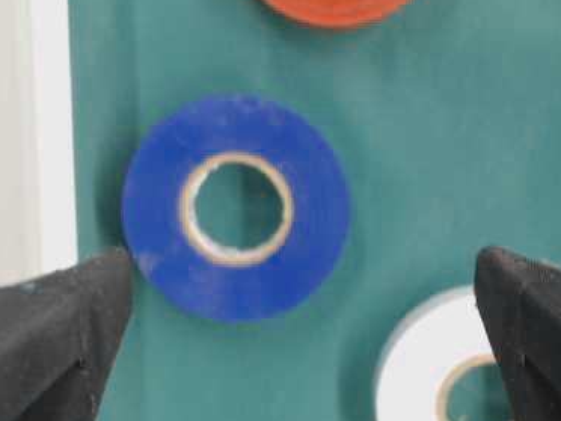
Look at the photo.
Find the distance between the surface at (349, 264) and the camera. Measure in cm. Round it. 34 centimetres
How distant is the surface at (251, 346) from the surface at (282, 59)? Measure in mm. 101 millimetres
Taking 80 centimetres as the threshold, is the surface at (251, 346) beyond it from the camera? no
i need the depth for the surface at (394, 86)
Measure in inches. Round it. 13 inches
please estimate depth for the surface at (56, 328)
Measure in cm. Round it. 13 centimetres
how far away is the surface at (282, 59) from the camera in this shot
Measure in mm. 331 millimetres
